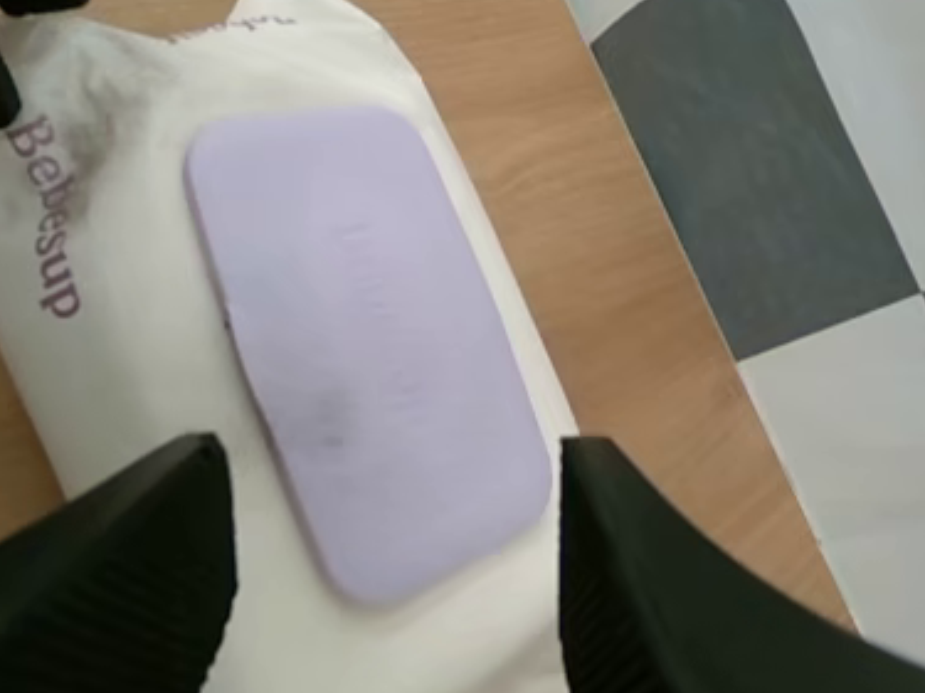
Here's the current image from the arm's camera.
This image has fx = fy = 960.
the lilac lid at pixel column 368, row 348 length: 10.8 centimetres
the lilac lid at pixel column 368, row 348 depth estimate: 20.9 centimetres
